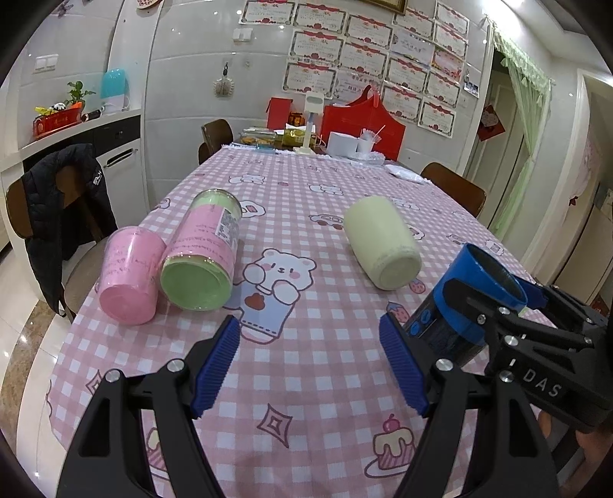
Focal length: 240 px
If a sensor reports each object's distance from the lens in meters, which reading would be lower, the pale yellow cup seen at (383, 243) or the pink cup seen at (128, 276)? the pink cup
Is it wrong to say the pale yellow cup seen at (383, 243) isn't to the left of the pink cup seen at (128, 276)? no
If your gaze crosses the photo side to side and lands on the pink cup seen at (128, 276) later than the pale yellow cup seen at (383, 243), which edge is it heading toward, right or left? left
